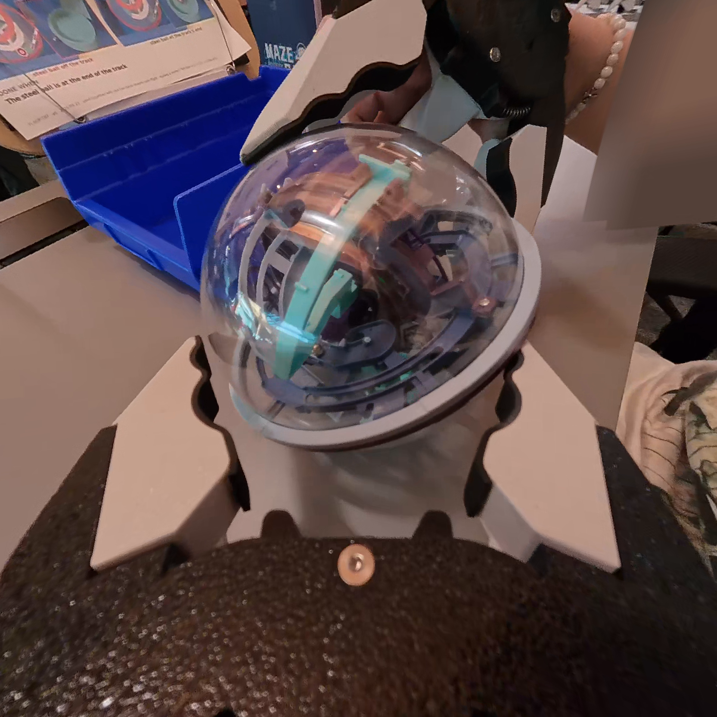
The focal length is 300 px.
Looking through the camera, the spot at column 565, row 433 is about 80 millimeters away.
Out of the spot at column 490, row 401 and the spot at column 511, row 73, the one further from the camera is the spot at column 490, row 401.
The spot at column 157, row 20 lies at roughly 332 millimeters from the camera.
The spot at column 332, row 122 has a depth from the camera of 163 millimeters.
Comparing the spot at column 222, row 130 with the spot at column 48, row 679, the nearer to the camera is the spot at column 48, row 679.
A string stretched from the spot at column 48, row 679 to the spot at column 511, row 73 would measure 239 millimeters.
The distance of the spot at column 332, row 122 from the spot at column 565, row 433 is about 182 millimeters.
